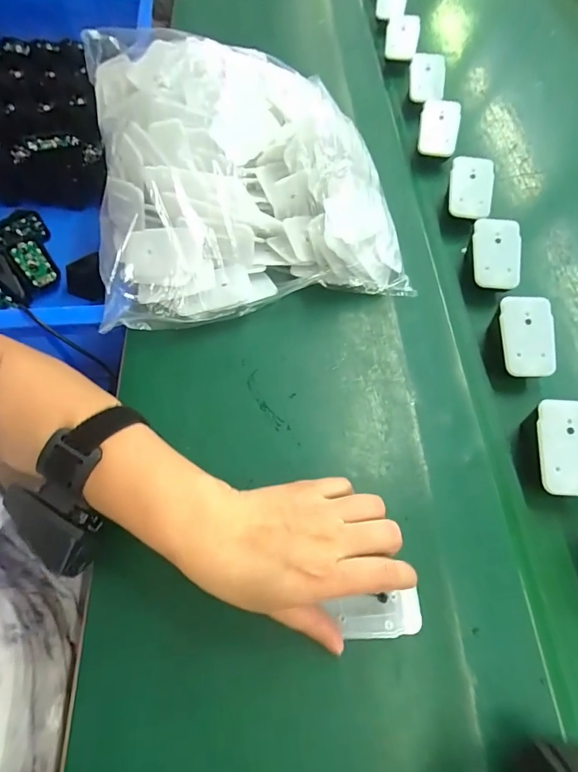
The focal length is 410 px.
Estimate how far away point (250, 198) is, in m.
0.366
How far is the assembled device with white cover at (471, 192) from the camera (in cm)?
43.6
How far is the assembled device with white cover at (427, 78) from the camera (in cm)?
52.4
